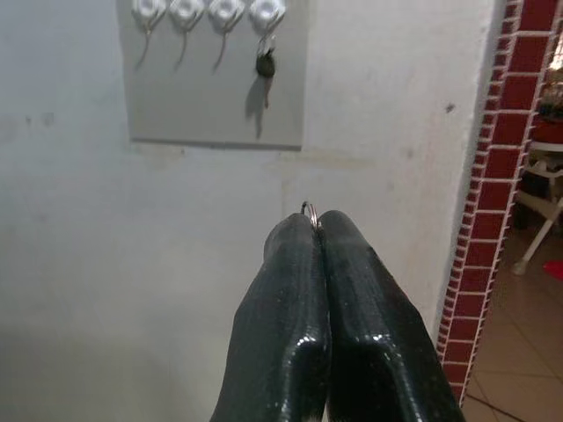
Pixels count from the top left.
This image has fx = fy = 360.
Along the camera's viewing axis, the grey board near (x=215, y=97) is 53.5 centimeters out.
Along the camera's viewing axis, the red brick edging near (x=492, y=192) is 54.2 centimeters out.
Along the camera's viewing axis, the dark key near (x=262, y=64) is 50.4 centimeters out.
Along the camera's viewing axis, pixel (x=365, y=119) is 53.8 centimeters out.
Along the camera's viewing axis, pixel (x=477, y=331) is 62.9 centimeters out.
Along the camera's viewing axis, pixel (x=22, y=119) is 59.0 centimeters out.
